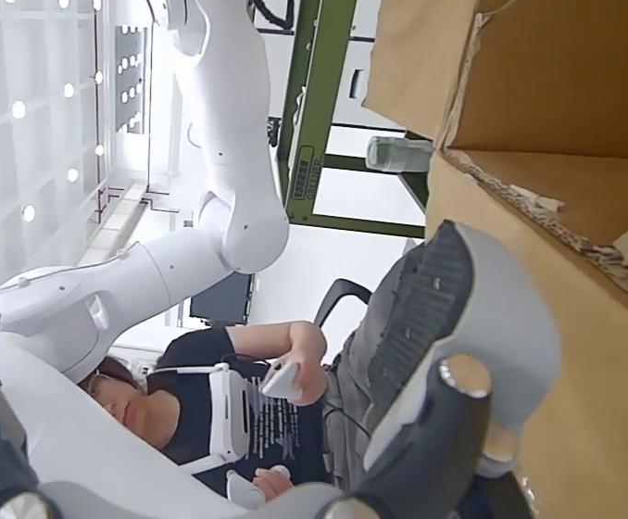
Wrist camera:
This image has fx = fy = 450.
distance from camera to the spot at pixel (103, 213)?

6930 mm

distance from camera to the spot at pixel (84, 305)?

457 mm

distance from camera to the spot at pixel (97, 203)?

6950 mm

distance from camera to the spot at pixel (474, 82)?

322 mm

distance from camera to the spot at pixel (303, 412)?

917 mm

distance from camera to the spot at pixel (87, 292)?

461 mm

